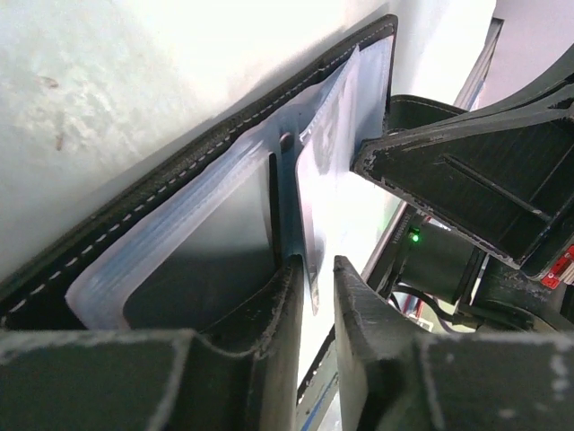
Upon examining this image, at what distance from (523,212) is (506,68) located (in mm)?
439

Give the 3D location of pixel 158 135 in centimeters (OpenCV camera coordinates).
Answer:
(-2.4, -1.5, 7.6)

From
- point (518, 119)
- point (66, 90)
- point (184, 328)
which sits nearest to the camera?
point (66, 90)

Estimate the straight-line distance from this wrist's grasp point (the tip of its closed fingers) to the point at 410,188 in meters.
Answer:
0.051

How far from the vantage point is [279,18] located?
3.69 inches

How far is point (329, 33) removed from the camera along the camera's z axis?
11.7 cm

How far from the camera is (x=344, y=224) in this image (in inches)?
7.88

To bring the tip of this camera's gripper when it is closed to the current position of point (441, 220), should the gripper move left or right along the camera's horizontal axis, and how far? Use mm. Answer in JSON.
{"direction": "right", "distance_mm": 54}

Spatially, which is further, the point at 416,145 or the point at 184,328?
the point at 416,145

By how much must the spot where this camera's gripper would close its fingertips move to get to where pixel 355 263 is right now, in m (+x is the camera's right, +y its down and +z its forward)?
(0.035, 0.014, 0.109)

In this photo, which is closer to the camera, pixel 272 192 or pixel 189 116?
pixel 189 116

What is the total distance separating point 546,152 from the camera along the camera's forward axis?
145mm

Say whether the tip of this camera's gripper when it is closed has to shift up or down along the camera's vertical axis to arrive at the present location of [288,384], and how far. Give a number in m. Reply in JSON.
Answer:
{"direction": "down", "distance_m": 0.018}

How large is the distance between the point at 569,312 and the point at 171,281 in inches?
12.37

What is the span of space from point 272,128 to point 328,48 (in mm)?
37

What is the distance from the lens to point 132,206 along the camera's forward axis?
0.243 feet

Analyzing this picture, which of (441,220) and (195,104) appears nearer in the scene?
(195,104)

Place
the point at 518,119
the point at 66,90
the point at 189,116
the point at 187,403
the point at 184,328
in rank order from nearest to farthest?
the point at 187,403 → the point at 66,90 → the point at 189,116 → the point at 184,328 → the point at 518,119

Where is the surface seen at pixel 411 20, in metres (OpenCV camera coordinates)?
(0.057, -0.090, 0.173)

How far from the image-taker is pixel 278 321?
0.083 m

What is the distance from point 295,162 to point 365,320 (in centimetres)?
5.1

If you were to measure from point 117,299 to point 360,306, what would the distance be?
5.2 centimetres

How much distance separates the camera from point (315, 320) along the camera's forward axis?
8.74 inches

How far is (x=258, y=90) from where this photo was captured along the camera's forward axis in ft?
0.320

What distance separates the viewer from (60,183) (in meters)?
0.064

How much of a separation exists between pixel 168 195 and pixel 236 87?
0.030 metres

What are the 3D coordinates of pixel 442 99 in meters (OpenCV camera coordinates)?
(0.130, -0.097, 0.311)
